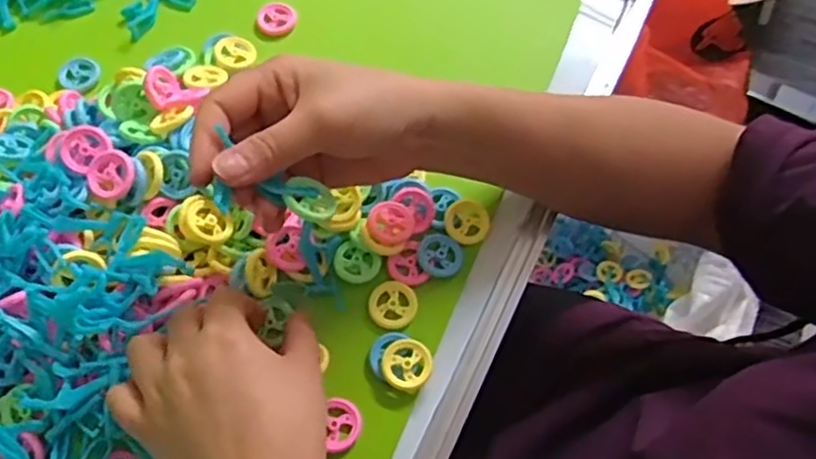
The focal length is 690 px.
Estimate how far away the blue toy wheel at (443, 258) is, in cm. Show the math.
Edge pixels: (417, 255), (464, 255)
Real span: about 3.0 cm
Span in the image = 464 - 417 = 47 px
Distance from the camera = focal length * real span / span in the image = 690 * 3.0 / 47 = 44.0 cm
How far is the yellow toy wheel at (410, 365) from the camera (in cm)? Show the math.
Edge pixels: (409, 337), (408, 393)
Real span: about 3.3 cm
Span in the image = sqrt((409 - 408)^2 + (393 - 337)^2) = 56 px
Distance from the camera = focal length * real span / span in the image = 690 * 3.3 / 56 = 40.7 cm
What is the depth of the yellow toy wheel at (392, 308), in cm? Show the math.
Edge pixels: (367, 305), (418, 305)
Real span: about 3.2 cm
Span in the image = 418 - 367 = 51 px
Distance from the camera = focal length * real span / span in the image = 690 * 3.2 / 51 = 43.3 cm
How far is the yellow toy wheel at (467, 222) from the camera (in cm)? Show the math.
Edge pixels: (467, 199), (467, 245)
Real span: about 3.0 cm
Span in the image = 245 - 199 = 46 px
Distance from the camera = focal length * real span / span in the image = 690 * 3.0 / 46 = 45.0 cm
